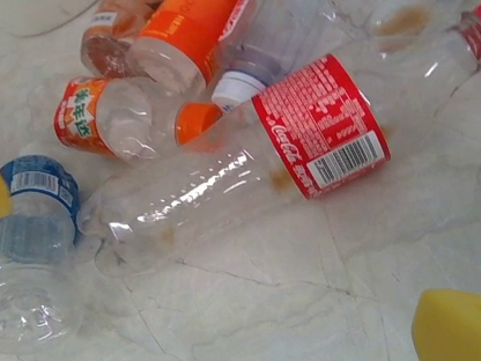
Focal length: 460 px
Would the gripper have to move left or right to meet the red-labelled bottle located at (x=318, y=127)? right
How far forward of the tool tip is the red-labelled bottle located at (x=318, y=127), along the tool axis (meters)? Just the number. 0.123
